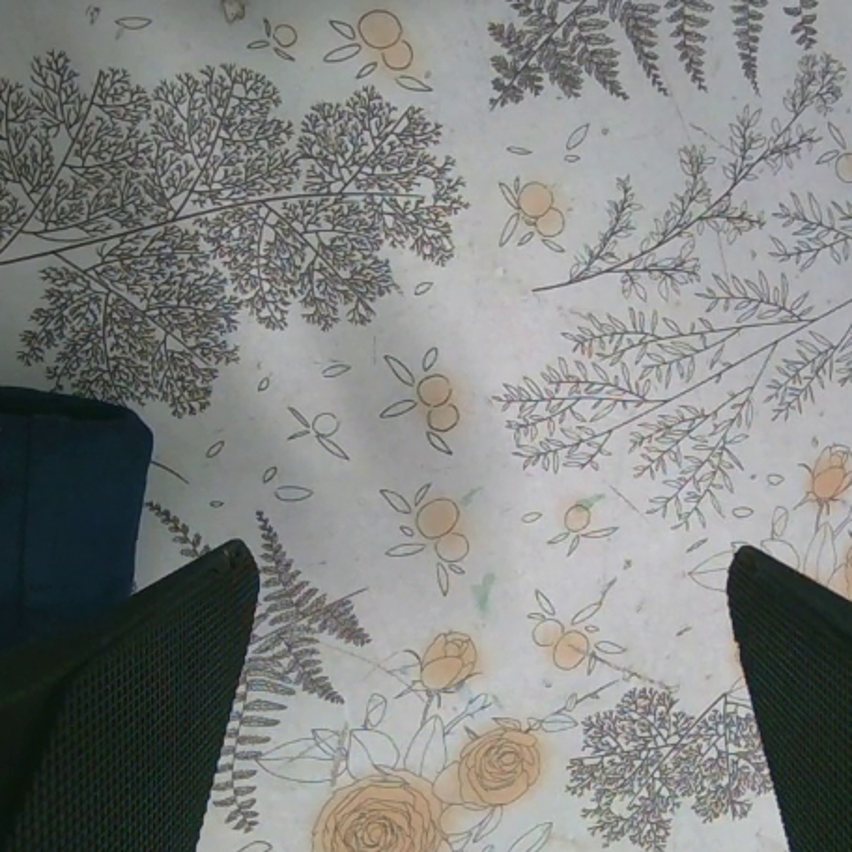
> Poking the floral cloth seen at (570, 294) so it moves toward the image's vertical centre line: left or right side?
right
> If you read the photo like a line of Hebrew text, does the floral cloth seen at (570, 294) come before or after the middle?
before
